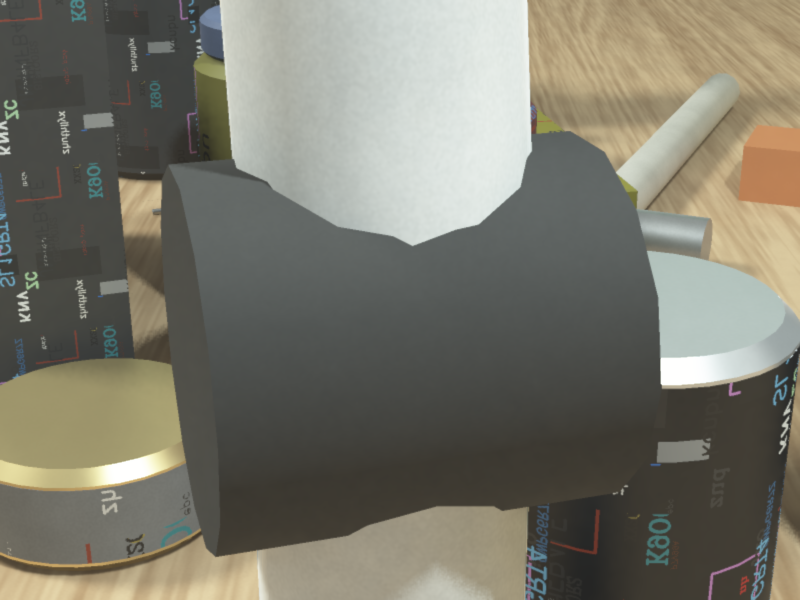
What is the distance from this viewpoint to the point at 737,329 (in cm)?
28.7

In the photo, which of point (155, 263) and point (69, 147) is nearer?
point (69, 147)

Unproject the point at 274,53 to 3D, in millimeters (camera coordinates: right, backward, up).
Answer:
(-17, -174, 33)

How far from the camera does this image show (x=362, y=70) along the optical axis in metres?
0.17

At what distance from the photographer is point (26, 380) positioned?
1.438 ft

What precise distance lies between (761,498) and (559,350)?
135 millimetres

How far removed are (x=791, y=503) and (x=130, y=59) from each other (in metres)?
0.46

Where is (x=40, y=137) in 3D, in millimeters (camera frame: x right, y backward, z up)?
(-118, -433, 54)

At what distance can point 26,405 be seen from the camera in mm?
421

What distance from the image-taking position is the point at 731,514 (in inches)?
11.35

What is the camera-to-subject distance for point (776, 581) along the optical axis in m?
0.39

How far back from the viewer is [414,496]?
7.17 inches

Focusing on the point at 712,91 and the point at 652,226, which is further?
the point at 712,91

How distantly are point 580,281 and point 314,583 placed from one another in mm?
61

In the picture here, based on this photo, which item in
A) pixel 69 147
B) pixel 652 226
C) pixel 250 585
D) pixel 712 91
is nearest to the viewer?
pixel 250 585

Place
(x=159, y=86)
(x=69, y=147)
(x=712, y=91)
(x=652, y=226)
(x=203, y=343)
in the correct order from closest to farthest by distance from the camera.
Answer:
(x=203, y=343) → (x=69, y=147) → (x=652, y=226) → (x=159, y=86) → (x=712, y=91)

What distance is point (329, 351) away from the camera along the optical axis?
0.556 feet

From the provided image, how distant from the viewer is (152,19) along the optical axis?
725mm

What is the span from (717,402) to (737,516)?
31mm

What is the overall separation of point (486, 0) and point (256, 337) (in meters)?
0.05

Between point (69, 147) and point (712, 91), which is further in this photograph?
point (712, 91)

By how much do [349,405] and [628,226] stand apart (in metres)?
0.05

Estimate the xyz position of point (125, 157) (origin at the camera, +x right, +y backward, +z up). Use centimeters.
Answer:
(-15.8, -75.7, 8.2)
